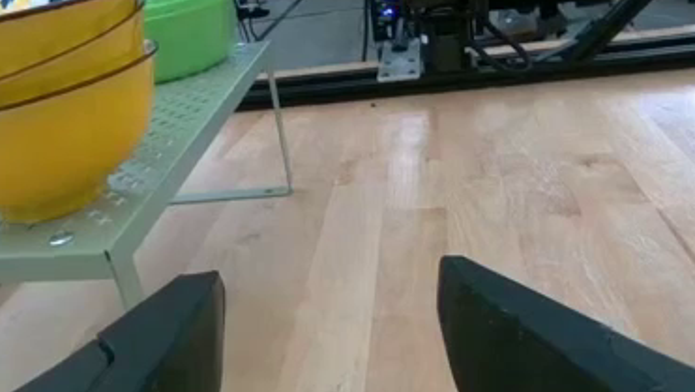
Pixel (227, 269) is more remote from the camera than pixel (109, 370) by 0.381 m.
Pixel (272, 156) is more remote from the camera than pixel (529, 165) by 0.091 m.
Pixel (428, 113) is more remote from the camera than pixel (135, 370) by 0.614 m.
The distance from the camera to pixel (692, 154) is 0.514 m.
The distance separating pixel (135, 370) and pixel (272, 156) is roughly 0.565 m.
